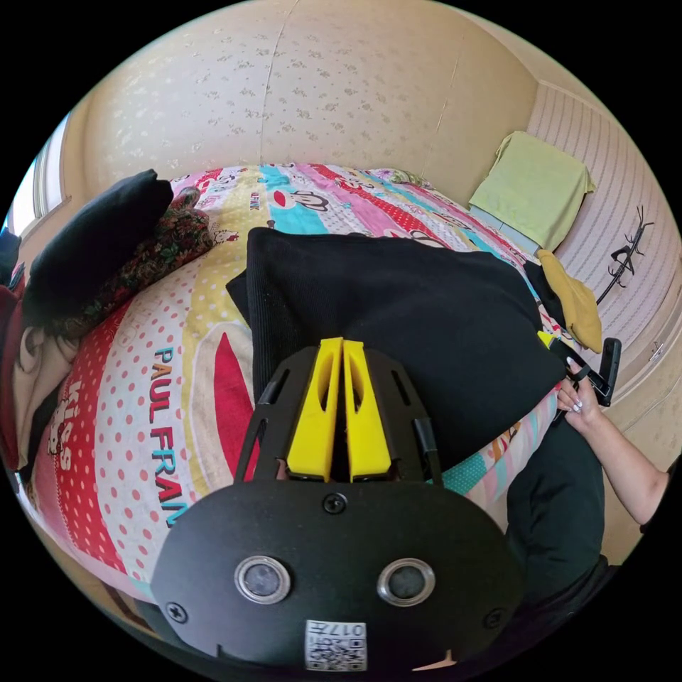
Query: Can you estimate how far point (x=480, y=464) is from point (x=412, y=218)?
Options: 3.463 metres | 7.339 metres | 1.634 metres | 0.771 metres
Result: 0.771 metres
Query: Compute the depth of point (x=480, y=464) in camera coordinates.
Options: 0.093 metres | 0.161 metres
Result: 0.161 metres
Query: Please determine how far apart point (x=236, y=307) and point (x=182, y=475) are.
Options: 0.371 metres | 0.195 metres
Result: 0.195 metres
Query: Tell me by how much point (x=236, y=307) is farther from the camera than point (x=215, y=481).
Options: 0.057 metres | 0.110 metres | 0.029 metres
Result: 0.110 metres
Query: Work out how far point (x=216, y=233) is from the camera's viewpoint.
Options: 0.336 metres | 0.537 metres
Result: 0.336 metres
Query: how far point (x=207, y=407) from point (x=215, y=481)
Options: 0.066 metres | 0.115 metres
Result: 0.066 metres
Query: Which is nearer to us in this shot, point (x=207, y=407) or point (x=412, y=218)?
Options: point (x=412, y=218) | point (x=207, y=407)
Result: point (x=207, y=407)
